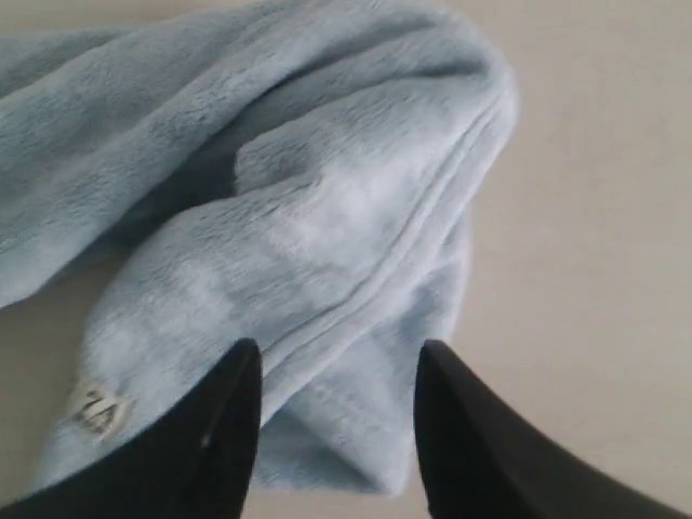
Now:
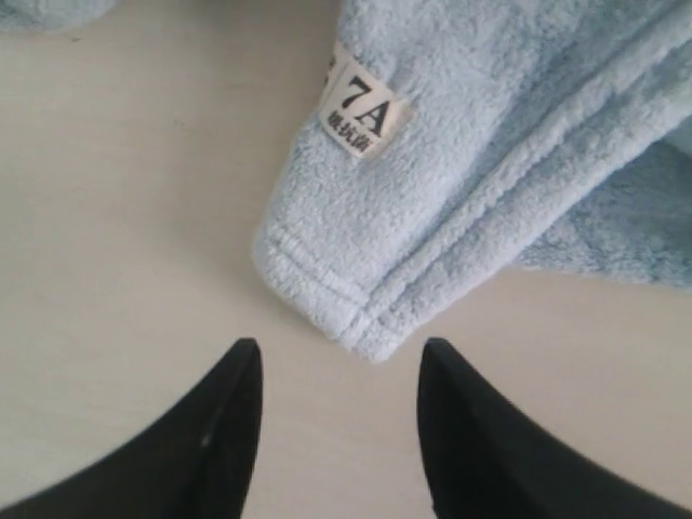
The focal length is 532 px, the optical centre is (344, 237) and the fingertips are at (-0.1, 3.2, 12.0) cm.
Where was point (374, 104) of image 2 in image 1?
[106, 406]
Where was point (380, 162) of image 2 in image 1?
[114, 440]
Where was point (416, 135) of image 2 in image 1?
[135, 424]
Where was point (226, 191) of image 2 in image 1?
out of view
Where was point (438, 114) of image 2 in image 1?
[148, 411]
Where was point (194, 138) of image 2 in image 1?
out of view
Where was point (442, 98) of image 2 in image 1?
[151, 401]
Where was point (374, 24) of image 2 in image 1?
[103, 359]
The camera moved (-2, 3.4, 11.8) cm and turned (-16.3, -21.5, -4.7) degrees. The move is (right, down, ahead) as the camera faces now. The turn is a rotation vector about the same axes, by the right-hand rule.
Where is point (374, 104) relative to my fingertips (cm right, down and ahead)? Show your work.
Match in image 1: (106, 406)
Lens distortion: small
With the camera's turn undone = (106, 406) rotated by (16.3, 21.5, 4.7) degrees = (320, 231)
Shift in y = 231 − 104 = 127 px
Pixels from centre = 231 − 237 = -6 px
Depth = (focal length × move down − pixels from centre × move ahead) / shift = (532 × 3.4 − (-6) × 11.8) / 127 = (1808.8 − (-70.8)) / 127 = 1879.6 / 127 = 14.8 cm
Right of the camera = (x − centre x) × depth / focal length = (374 − 344) × 14.8 / 532 = 0.8 cm
Down from the camera = (y − centre y) × depth / focal length = (104 − 237) × 14.8 / 532 = -3.7 cm
From the fingertips = (right, down, depth) − fingertips = (0.8, -3.7, 14.8) − (-0.1, 3.2, 12.0) = (0.9, -6.9, 2.8) cm
If I closed now, would that point be between the fingertips? no
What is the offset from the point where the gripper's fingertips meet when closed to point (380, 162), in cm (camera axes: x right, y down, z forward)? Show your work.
Match in image 1: (114, 440)
Lens distortion: small
With the camera's turn undone = (114, 440) rotated by (16.3, 21.5, 4.7) degrees = (326, 260)
Shift in y = 260 − 162 = 98 px
Pixels from centre = 260 − 237 = 23 px
Depth = (focal length × move down − pixels from centre × move ahead) / shift = (532 × 3.4 − 23 × 11.8) / 98 = (1808.8 − 271.4) / 98 = 1537.4 / 98 = 15.7 cm
Right of the camera = (x − centre x) × depth / focal length = (380 − 344) × 15.7 / 532 = 1.1 cm
Down from the camera = (y − centre y) × depth / focal length = (162 − 237) × 15.7 / 532 = -2.2 cm
From the fingertips = (right, down, depth) − fingertips = (1.1, -2.2, 15.7) − (-0.1, 3.2, 12.0) = (1.2, -5.4, 3.7) cm
If I closed now, would that point be between the fingertips? no
